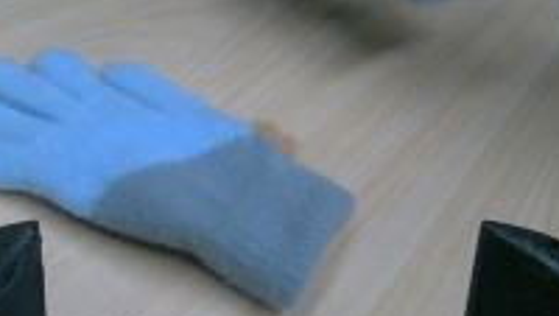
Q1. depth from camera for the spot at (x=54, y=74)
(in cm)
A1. 21.3 centimeters.

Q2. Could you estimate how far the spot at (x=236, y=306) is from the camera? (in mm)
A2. 173 millimeters.

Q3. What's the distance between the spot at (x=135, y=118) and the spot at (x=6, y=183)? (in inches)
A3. 2.0 inches.

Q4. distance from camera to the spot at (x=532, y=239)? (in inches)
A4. 3.5 inches.

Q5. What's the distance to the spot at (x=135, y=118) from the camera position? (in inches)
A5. 8.0 inches.

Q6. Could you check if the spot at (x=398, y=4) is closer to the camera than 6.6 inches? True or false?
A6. False.

